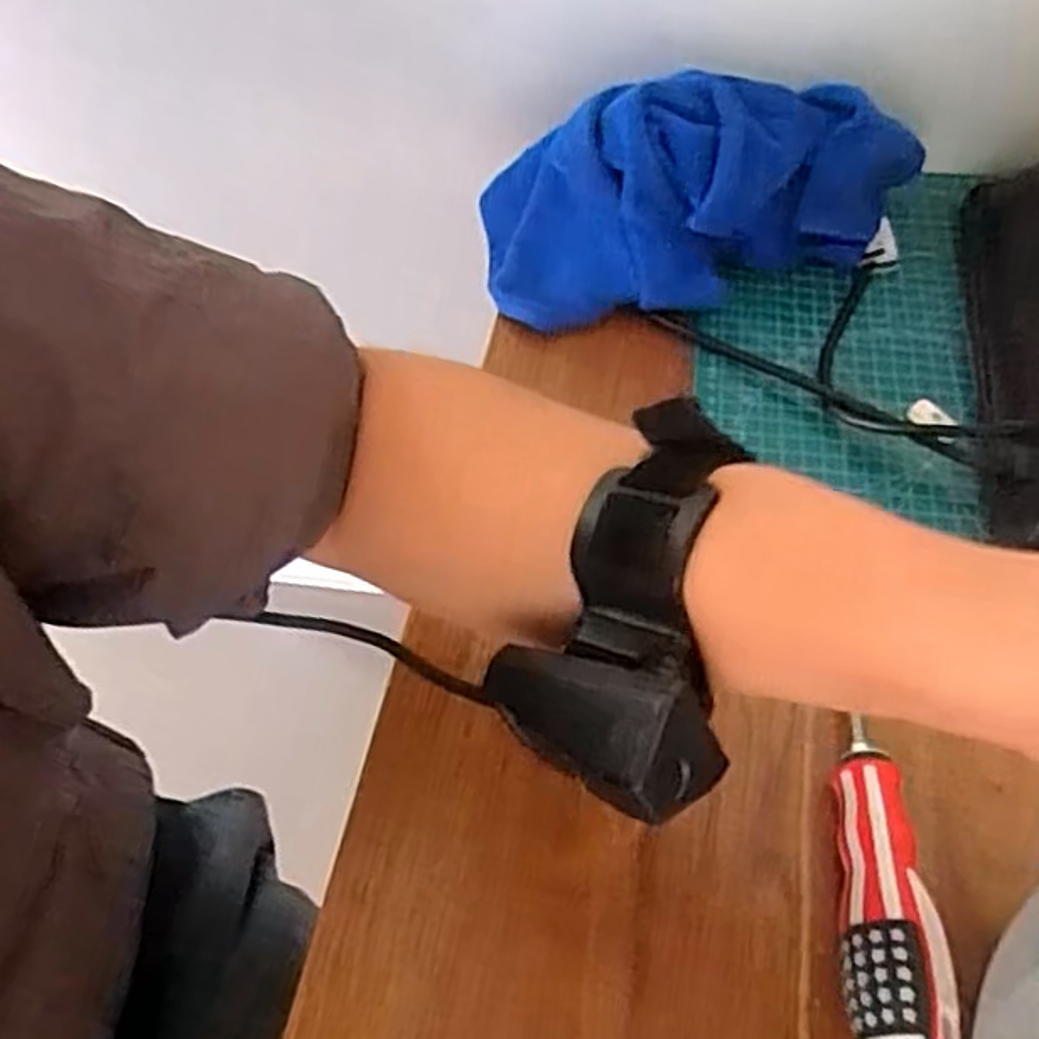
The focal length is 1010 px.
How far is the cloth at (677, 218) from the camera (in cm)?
55.1
